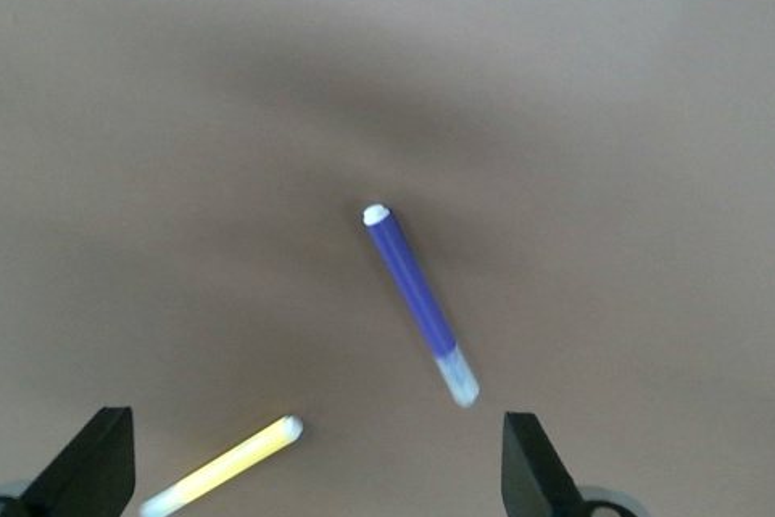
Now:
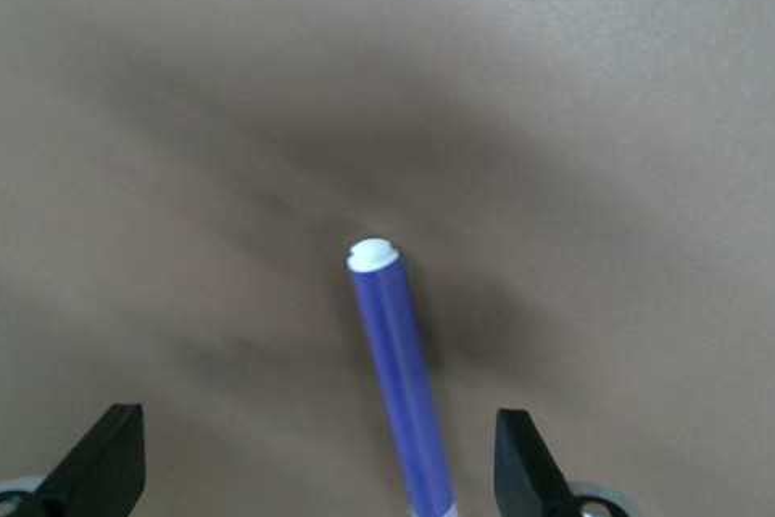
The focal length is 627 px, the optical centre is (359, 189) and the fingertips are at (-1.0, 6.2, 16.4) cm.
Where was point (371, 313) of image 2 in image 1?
[382, 247]
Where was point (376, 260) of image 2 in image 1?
[378, 217]
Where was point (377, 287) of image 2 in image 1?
[382, 233]
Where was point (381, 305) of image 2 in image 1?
[387, 243]
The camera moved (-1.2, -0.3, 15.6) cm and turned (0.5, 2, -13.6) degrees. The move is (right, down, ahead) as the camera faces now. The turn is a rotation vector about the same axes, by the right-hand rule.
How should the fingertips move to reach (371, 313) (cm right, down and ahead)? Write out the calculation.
Same point in image 1: (382, 247)
Lens distortion: small
With the camera's turn undone = (382, 247) rotated by (-0.5, -2, 13.6) degrees = (345, 254)
Shift in y = 254 - 313 = -59 px
Pixels from centre = 254 - 189 = 65 px
Depth = (focal length · move down - pixels from centre · move ahead) / shift = (627 · (-0.3) - 65 · 15.6) / (-59) = (-188.1 - 1014) / (-59) = -1202.1 / (-59) = 20.4 cm
Right of the camera = (x - centre x) · depth / focal length = (371 - 359) · 20.4 / 627 = 0.4 cm
Down from the camera = (y - centre y) · depth / focal length = (313 - 189) · 20.4 / 627 = 4.0 cm
Offset = (right, down, depth) - fingertips = (0.4, 4.0, 20.4) - (-1.0, 6.2, 16.4) = (1.4, -2.2, 4.0) cm
Between the fingers? no
